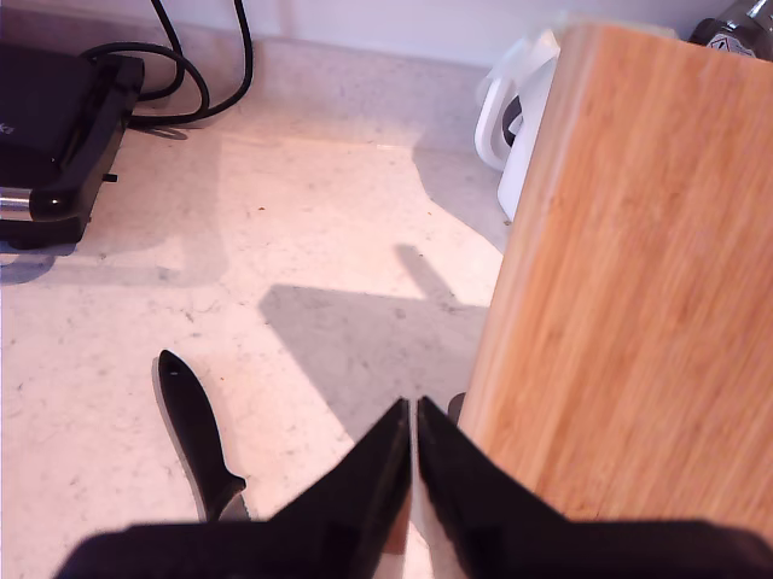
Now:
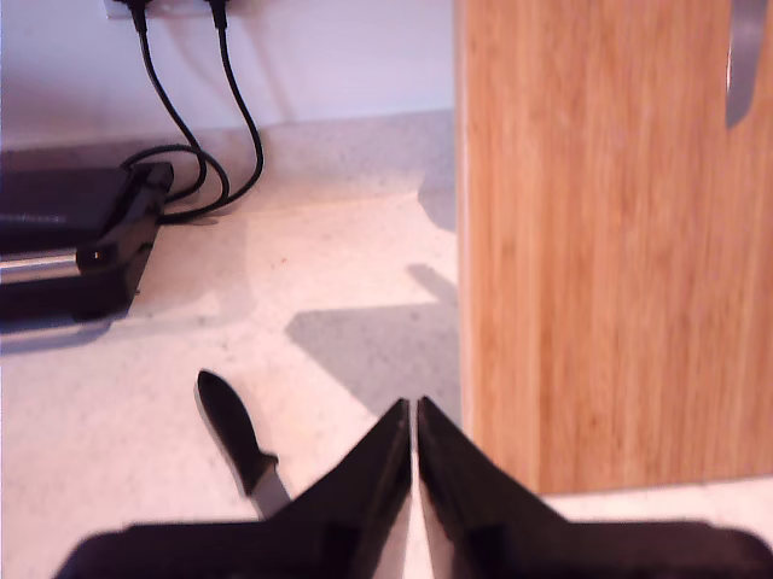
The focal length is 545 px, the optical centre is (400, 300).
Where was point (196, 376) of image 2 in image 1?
[156, 355]
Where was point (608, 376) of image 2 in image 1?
[609, 466]
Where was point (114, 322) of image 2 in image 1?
[58, 258]
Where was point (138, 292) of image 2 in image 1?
[89, 220]
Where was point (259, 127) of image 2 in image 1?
[254, 36]
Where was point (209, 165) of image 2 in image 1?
[188, 73]
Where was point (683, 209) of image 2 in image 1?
[737, 326]
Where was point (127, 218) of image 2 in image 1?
[89, 144]
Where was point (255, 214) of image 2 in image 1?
[231, 136]
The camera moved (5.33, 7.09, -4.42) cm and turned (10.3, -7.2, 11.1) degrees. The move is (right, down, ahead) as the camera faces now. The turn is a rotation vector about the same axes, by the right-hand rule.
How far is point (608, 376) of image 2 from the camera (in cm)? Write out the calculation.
In image 1: (609, 466)
Lens distortion: small
Without the rotation = (609, 466) rotated by (-10.3, 7.2, -11.1) degrees = (754, 537)
Parallax in y = 537 − 376 = 161 px
Pixels from centre = 537 − 300 = 237 px
Depth = (focal length × move down − pixels from centre × move ahead) / parallax = (545 × 7.09 − 237 × (-4.42)) / 161 = (3864.05 − (-1047.54)) / 161 = 4911.59 / 161 = 30.5 cm
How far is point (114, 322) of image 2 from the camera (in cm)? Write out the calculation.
In image 1: (58, 258)
Lens distortion: small
Without the rotation = (58, 258) rotated by (-10.3, 7.2, -11.1) degrees = (151, 412)
Parallax in y = 412 − 322 = 90 px
Pixels from centre = 412 − 300 = 112 px
Depth = (focal length × move down − pixels from centre × move ahead) / parallax = (545 × 7.09 − 112 × (-4.42)) / 90 = (3864.05 − (-495.04)) / 90 = 4359.09 / 90 = 48.4 cm
